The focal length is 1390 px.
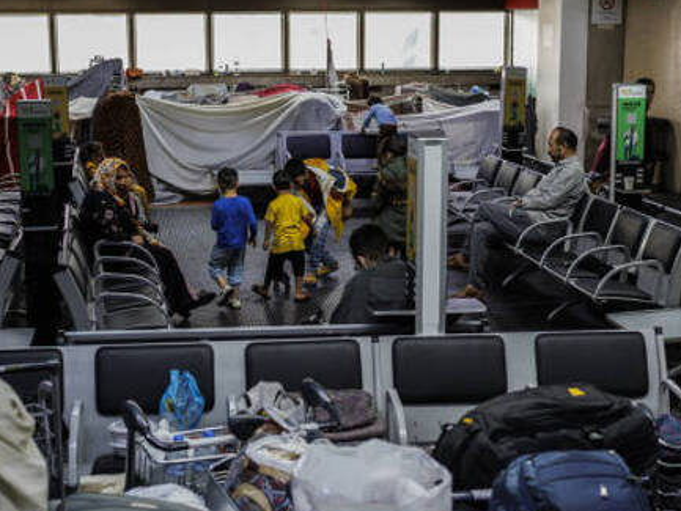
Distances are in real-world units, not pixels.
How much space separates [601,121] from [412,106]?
2.70 meters

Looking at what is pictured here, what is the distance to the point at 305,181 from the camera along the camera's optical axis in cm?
1191

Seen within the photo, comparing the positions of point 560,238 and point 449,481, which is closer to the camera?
point 449,481

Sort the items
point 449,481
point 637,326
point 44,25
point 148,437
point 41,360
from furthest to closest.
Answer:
point 44,25 → point 637,326 → point 41,360 → point 148,437 → point 449,481

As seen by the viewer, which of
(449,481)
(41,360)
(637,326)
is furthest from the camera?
(637,326)

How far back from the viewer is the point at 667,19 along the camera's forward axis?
1944 centimetres

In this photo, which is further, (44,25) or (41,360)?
(44,25)

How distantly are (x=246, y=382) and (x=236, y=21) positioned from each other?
1969cm

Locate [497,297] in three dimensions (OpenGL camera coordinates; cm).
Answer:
(136, -37, -1206)

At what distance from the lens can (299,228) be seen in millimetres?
11341

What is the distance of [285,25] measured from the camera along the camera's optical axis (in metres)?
25.1

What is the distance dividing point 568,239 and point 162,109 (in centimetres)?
874

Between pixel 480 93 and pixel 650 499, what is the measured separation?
56.2 ft

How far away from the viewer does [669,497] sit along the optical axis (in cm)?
467

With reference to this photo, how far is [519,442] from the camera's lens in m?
4.64

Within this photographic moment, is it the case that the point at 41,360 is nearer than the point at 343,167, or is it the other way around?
the point at 41,360

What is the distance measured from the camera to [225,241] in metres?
11.4

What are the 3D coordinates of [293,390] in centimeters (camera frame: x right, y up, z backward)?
(-20, -58, -595)

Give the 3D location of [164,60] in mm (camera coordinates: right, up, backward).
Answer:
(-3170, 3505, -25107)

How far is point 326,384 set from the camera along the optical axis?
6.00 meters

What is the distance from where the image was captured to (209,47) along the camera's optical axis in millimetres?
25032

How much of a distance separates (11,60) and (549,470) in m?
22.4

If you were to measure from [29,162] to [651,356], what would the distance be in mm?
3853
